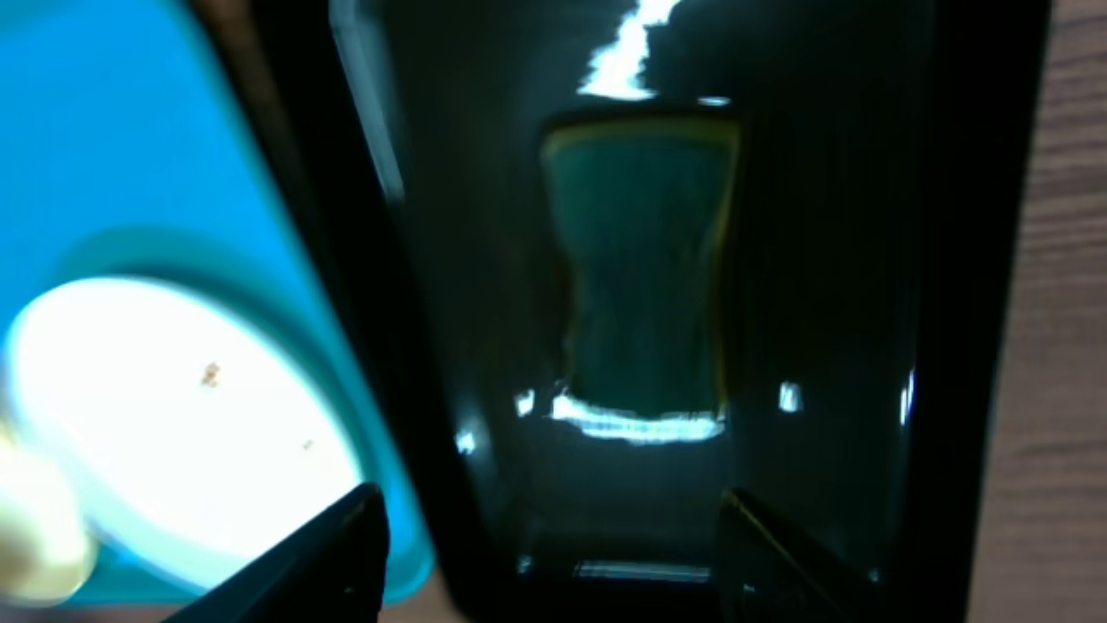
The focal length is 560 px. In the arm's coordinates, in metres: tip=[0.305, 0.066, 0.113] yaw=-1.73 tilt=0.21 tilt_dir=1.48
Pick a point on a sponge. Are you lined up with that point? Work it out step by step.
Sponge: at (644, 284)
Where the gripper would land: (619, 266)
Error right in the picture ≈ 0.009 m
Error up in the picture ≈ -0.006 m
Picture right, in the arm's axes = (cos(yaw), sin(yaw)) = (cos(-1.73), sin(-1.73)) = (-0.159, -0.987)
Picture up, in the arm's axes = (-sin(yaw), cos(yaw)) = (0.987, -0.159)
Move = error right * picture right + error up * picture up = 0.009 * (-0.159, -0.987) + (-0.006) * (0.987, -0.159) = (-0.007, -0.008) m
Target = tip + move = (0.305, 0.066) + (-0.007, -0.008) = (0.298, 0.058) m
Length of the move = sqrt((-0.007)^2 + (-0.008)^2) = 0.011 m
Lined up (within 0.02 m)? 0.011 < 0.02, so yes
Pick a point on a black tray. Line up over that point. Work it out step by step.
Black tray: at (831, 258)
Where the gripper would land: (619, 266)
Error right in the picture ≈ 0.068 m
Error up in the picture ≈ 0.010 m
Picture right, in the arm's axes = (cos(yaw), sin(yaw)) = (cos(-1.73), sin(-1.73)) = (-0.159, -0.987)
Picture up, in the arm's axes = (-sin(yaw), cos(yaw)) = (0.987, -0.159)
Move = error right * picture right + error up * picture up = 0.068 * (-0.159, -0.987) + 0.010 * (0.987, -0.159) = (-0.001, -0.069) m
Target = tip + move = (0.305, 0.066) + (-0.001, -0.069) = (0.304, -0.003) m
Length of the move = sqrt((-0.001)^2 + (-0.069)^2) = 0.069 m
Lined up before the move (within 0.02 m)? 0.069 >= 0.02, so no
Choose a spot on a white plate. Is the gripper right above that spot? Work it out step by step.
White plate: at (173, 431)
Where the gripper would land: (619, 266)
Error right in the picture ≈ -0.225 m
Error up in the picture ≈ -0.110 m
Picture right, in the arm's axes = (cos(yaw), sin(yaw)) = (cos(-1.73), sin(-1.73)) = (-0.159, -0.987)
Picture up, in the arm's axes = (-sin(yaw), cos(yaw)) = (0.987, -0.159)
Move = error right * picture right + error up * picture up = -0.225 * (-0.159, -0.987) + (-0.110) * (0.987, -0.159) = (-0.073, 0.240) m
Target = tip + move = (0.305, 0.066) + (-0.073, 0.240) = (0.232, 0.306) m
Length of the move = sqrt((-0.073)^2 + 0.240^2) = 0.251 m
Lined up (within 0.02 m)? 0.251 >= 0.02, so no
